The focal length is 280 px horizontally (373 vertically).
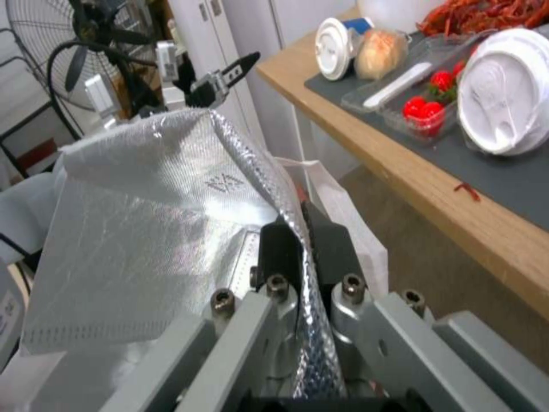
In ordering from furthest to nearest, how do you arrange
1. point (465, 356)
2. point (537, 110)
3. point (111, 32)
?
point (111, 32) → point (537, 110) → point (465, 356)

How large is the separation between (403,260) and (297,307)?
45.68 inches

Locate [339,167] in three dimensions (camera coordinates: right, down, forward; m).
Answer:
(0.374, -0.173, 1.621)

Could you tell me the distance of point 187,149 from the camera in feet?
0.503

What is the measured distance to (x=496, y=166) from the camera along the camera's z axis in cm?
26.8

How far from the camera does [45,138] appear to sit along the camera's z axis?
2.359m

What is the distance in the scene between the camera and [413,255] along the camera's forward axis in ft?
3.703

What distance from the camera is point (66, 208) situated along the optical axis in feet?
0.589

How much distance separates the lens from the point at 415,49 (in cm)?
48.7

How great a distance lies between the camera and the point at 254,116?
4.314ft

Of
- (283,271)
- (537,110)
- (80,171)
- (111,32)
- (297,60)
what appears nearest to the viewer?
(283,271)

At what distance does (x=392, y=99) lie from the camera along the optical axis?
1.394 ft

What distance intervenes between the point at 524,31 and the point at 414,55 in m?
0.271

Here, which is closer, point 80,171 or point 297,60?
point 80,171

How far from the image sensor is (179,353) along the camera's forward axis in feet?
0.237

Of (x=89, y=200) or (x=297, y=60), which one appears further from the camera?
(x=297, y=60)

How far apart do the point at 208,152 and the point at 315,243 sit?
0.239 ft

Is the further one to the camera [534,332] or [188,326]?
[534,332]

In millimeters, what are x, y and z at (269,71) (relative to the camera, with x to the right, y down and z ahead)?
(-18, -296, 805)

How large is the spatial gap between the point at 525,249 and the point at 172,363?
25.5cm

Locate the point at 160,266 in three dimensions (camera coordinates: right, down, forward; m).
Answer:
(-0.080, 0.031, 0.192)

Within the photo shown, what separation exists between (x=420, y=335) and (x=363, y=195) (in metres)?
1.455

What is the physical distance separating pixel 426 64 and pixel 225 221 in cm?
43.5
